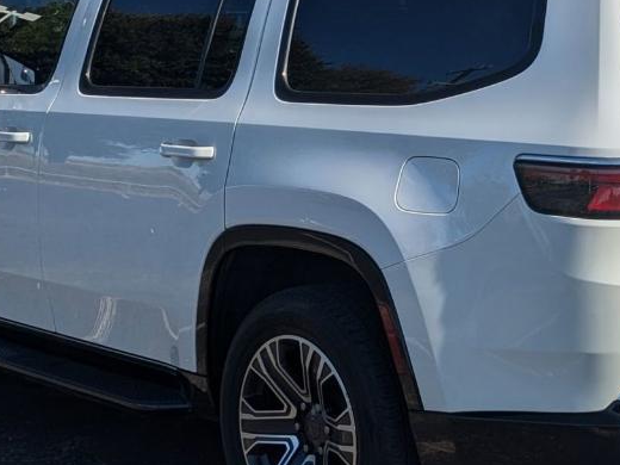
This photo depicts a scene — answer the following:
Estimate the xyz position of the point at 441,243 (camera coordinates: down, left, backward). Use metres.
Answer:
(0.03, -0.35, -3.51)

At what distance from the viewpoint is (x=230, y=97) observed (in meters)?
4.29

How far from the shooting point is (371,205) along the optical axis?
3680 millimetres

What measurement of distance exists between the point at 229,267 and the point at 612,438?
148 centimetres

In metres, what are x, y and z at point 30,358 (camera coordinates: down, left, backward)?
(0.49, 1.09, -5.28)

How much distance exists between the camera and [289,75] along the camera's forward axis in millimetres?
4145

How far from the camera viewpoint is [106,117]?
4.72 m

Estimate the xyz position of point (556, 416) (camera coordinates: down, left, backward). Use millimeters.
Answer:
(475, -635, -3387)

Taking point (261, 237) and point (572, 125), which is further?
point (261, 237)

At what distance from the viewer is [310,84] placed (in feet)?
13.4

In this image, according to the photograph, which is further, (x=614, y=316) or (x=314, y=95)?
(x=314, y=95)

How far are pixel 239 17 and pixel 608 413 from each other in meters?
1.88

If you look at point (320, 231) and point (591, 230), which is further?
point (320, 231)

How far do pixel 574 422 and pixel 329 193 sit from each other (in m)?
0.97

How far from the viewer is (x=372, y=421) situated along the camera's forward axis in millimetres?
3767

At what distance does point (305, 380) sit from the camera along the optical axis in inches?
160

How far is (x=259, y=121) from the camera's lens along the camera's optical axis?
413 centimetres

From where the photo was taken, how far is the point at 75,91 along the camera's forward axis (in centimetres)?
496

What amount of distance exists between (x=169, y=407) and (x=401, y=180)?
1375mm

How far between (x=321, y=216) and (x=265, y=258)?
1.50ft

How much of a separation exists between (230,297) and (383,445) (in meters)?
0.88

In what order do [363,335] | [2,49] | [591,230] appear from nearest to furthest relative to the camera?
[591,230] < [363,335] < [2,49]

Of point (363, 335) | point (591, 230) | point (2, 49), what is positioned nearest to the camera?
point (591, 230)
